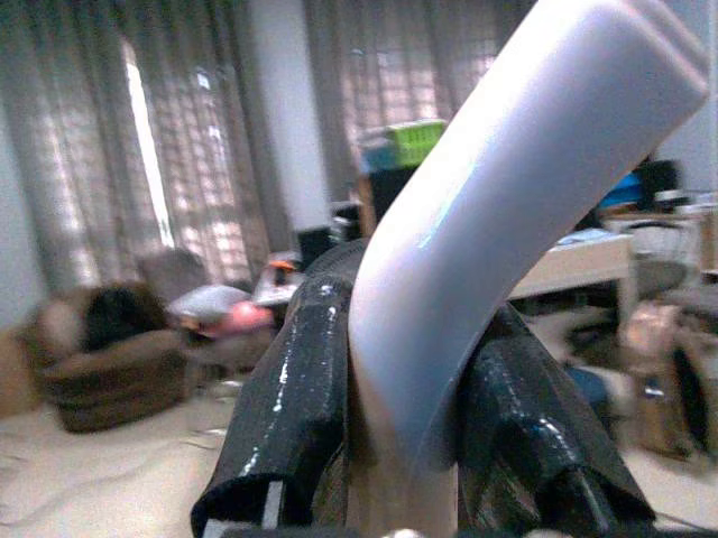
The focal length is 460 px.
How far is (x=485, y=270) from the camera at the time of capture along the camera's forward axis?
0.208ft

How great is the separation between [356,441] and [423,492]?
1.4cm

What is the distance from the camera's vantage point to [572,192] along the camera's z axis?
2.45 inches

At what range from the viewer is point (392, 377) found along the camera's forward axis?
0.07 meters

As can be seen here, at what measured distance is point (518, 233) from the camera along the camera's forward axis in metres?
0.06

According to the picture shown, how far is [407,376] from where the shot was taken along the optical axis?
6.7 centimetres

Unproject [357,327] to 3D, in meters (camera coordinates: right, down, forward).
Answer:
(0.000, 0.010, 0.069)

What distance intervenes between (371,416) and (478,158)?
41 mm

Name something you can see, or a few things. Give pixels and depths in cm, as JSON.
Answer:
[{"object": "white handle", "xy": [506, 224], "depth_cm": 6.2}]

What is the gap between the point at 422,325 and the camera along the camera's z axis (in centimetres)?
6.5

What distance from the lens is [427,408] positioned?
68 millimetres

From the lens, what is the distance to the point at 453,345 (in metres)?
0.07

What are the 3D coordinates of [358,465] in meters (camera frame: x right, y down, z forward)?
(0.000, 0.033, 0.072)
